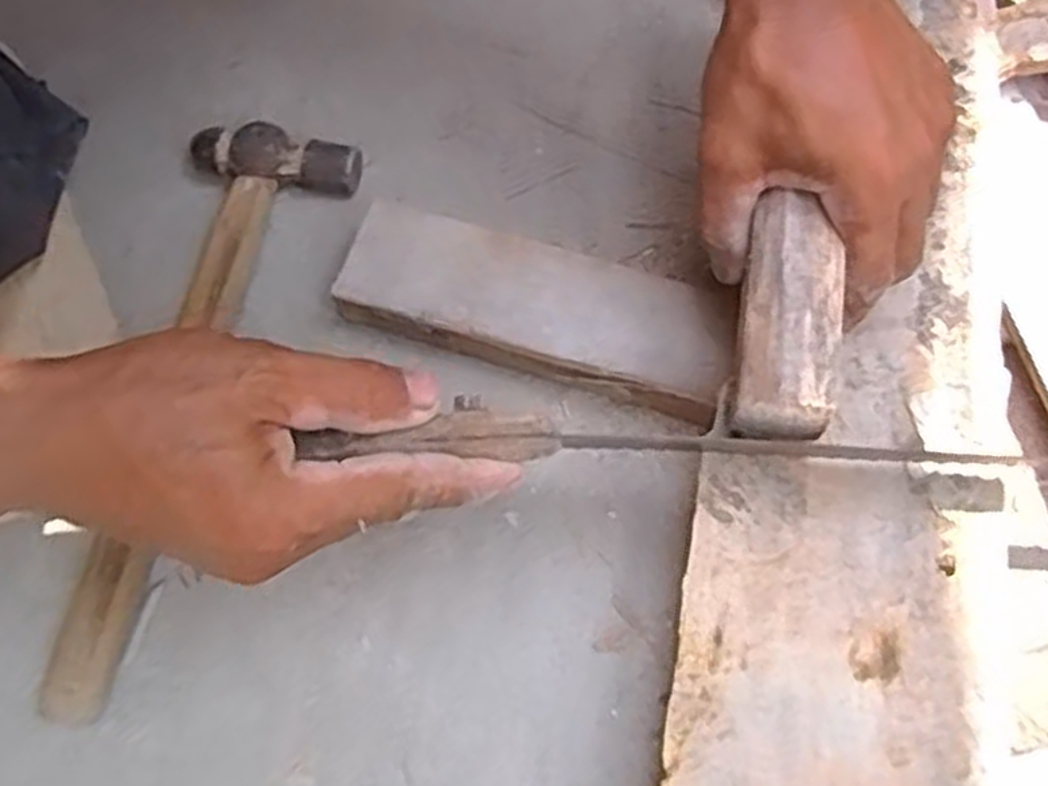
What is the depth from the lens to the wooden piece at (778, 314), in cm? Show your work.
Edge pixels: (802, 191), (777, 440)
Actual size parallel to the image plane ≈ 9.4 cm
Apparent size = √((802 - 777)² + (440 - 191)²) = 250 px
Focal length ≈ 970 px
Distance from the camera = focal length · actual size / apparent size = 970 · 9.4 / 250 = 36.5 cm
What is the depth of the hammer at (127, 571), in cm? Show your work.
Edge pixels: (259, 123), (95, 721)
Actual size parallel to the image plane ≈ 30.2 cm
Apparent size = √((259 - 95)² + (721 - 123)²) = 620 px
Distance from the camera = focal length · actual size / apparent size = 970 · 30.2 / 620 = 47.2 cm
